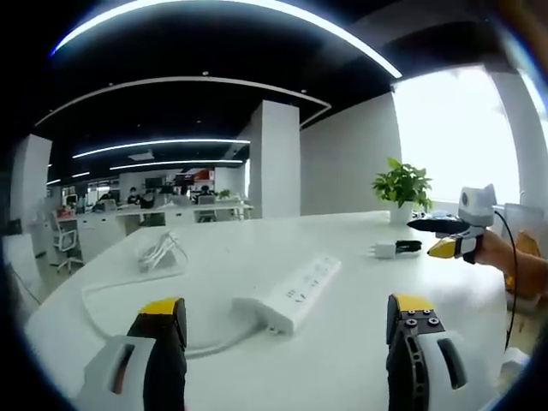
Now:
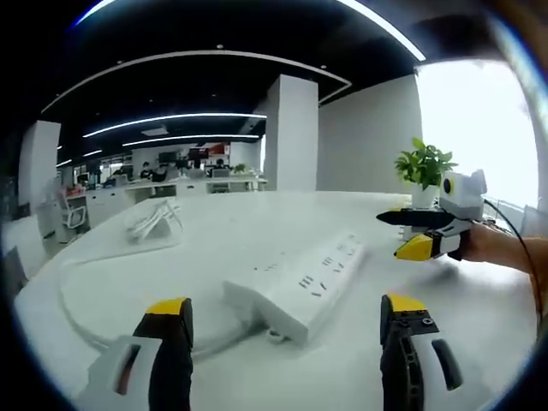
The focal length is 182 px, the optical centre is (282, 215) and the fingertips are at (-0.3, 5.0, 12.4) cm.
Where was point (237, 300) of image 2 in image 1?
[242, 309]
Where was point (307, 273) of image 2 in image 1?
[291, 287]
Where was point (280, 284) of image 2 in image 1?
[271, 296]
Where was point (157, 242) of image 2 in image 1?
[164, 271]
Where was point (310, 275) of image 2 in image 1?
[293, 288]
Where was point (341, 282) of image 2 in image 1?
[317, 292]
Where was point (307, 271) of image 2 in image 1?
[292, 285]
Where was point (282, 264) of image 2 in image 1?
[275, 281]
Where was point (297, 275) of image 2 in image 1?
[284, 289]
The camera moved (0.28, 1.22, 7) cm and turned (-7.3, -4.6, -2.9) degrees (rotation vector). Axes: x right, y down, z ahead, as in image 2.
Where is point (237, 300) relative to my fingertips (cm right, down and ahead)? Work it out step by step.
In image 1: (242, 309)
Lens distortion: too large to triangulate
Depth ≈ 14.5 cm
Right of the camera ≈ -4.0 cm
Down from the camera ≈ 7.5 cm
From the fingertips = (right, down, depth) − fingertips = (-4.0, 7.5, 14.5) − (-0.3, 5.0, 12.4) = (-3.7, 2.5, 2.1) cm
Would the fingertips close on that exact spot? no
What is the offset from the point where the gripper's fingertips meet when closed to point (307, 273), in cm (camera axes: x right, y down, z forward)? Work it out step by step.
In image 1: (291, 287)
Lens distortion: too large to triangulate
Depth ≈ 16.2 cm
Right of the camera ≈ 2.4 cm
Down from the camera ≈ 5.4 cm
From the fingertips = (right, down, depth) − fingertips = (2.4, 5.4, 16.2) − (-0.3, 5.0, 12.4) = (2.7, 0.4, 3.8) cm
Would the fingertips close on that exact spot? no
